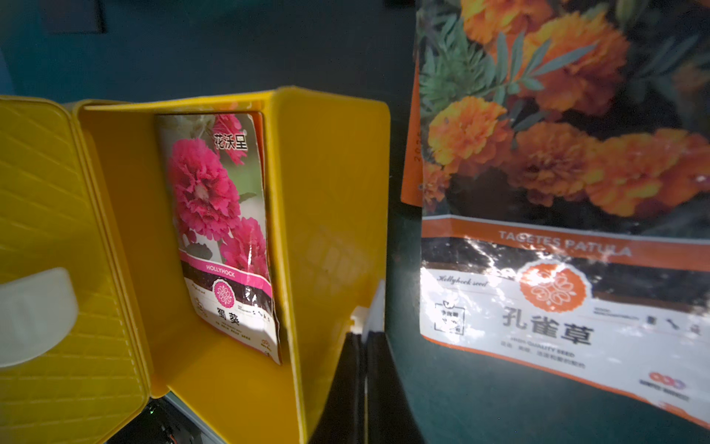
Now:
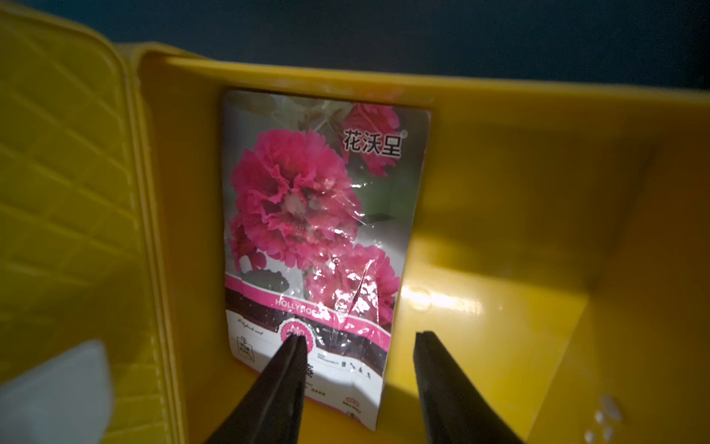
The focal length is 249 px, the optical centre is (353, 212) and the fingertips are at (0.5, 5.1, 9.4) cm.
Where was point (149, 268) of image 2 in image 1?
[100, 233]
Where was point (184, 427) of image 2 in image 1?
[143, 348]
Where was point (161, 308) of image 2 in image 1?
[113, 260]
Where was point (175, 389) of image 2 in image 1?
[131, 318]
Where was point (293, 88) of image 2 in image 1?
[184, 111]
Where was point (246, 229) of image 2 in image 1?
[180, 214]
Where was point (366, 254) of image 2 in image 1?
[248, 224]
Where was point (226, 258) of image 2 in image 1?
[177, 238]
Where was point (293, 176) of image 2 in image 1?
[195, 171]
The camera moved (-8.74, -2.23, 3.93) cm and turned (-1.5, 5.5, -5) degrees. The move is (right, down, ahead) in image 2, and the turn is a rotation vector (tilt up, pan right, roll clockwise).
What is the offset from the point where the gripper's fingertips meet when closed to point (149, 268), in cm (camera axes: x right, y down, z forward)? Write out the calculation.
Same point in image 1: (100, 233)
Lens distortion: small
Corrected for the turn = (100, 233) rotated by (1.5, -5.5, 5) degrees = (46, 203)
Disparity in x = 46 - 149 = -103 px
Pixels from centre = 46 - 353 = -307 px
Depth = (focal length * move right - pixels from centre * move ahead) / disparity = (249 * (-8.74) - (-307) * 3.93) / (-103) = (-2176.26 - (-1206.51)) / (-103) = -969.75 / (-103) = 9.4 cm
Right of the camera = (x - centre x) * depth / focal length = (149 - 353) * 9.4 / 249 = -7.7 cm
Down from the camera = (y - centre y) * depth / focal length = (268 - 212) * 9.4 / 249 = 2.1 cm
Offset = (right, down, depth) - fingertips = (-7.7, 2.1, 9.4) - (0.5, 5.1, 9.4) = (-8.2, -3.0, 0.0) cm
Between the fingers? no
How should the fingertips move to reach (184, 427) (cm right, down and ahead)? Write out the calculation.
Same point in image 1: (143, 348)
Lens distortion: small
Corrected for the turn = (143, 348) rotated by (1.5, -5.5, 5) degrees = (90, 331)
Disparity in y = 331 - 427 = -96 px
Pixels from centre = 331 - 212 = 119 px
Depth = (focal length * move down - pixels from centre * move ahead) / disparity = (249 * (-2.23) - 119 * 3.93) / (-96) = (-555.27 - 467.67) / (-96) = -1022.94 / (-96) = 10.7 cm
Right of the camera ≈ -7.3 cm
Down from the camera ≈ 8.6 cm
Offset = (right, down, depth) - fingertips = (-7.3, 8.6, 10.7) - (0.5, 5.1, 9.4) = (-7.8, 3.5, 1.3) cm
Between the fingers? no
